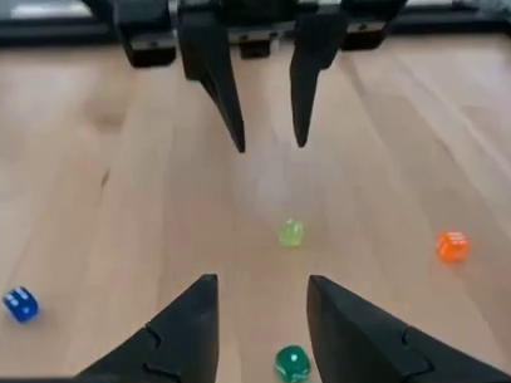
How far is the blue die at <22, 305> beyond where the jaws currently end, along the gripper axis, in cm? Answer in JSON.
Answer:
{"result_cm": 10.3}
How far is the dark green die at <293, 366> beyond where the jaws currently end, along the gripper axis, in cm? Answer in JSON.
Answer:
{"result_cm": 6.9}
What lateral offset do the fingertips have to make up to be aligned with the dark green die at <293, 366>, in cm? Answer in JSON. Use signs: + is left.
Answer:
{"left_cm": -2.1}
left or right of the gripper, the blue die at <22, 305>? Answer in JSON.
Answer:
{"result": "left"}
